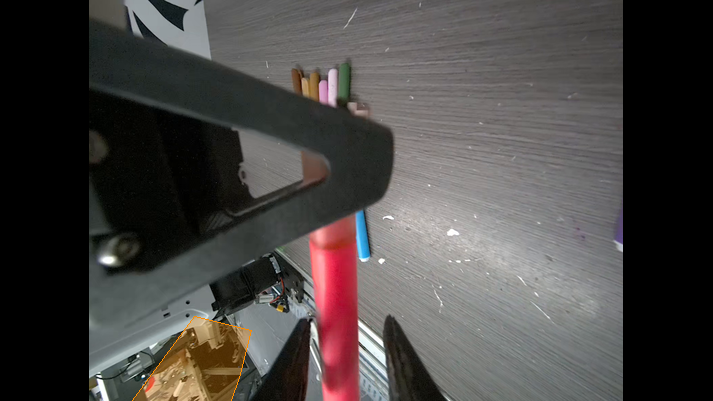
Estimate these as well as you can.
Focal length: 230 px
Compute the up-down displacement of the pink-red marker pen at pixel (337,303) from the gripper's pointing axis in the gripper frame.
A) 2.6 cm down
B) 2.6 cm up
B)
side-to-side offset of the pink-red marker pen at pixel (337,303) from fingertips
0.3 cm left
